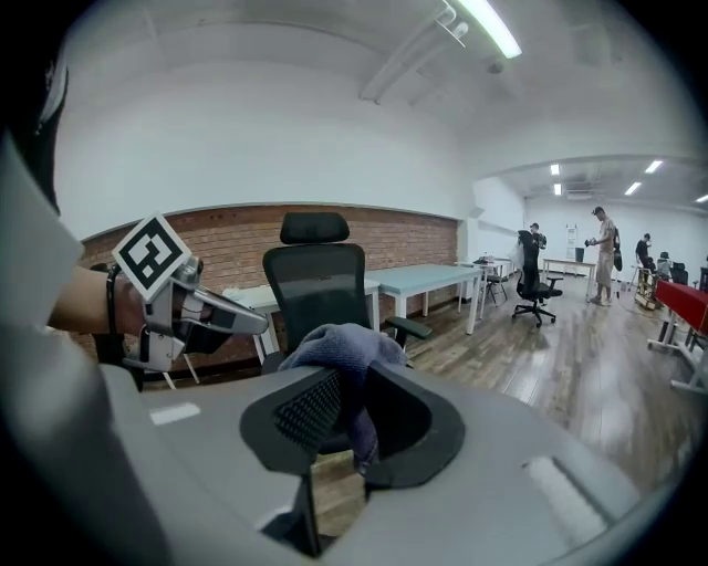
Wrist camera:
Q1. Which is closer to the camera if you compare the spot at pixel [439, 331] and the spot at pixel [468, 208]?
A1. spot at pixel [439, 331]

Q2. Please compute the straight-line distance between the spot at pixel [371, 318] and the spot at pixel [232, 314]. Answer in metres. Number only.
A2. 1.09

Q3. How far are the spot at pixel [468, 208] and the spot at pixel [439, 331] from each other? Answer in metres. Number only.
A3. 1.92

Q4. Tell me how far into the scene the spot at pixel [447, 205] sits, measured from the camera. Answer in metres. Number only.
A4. 2.07

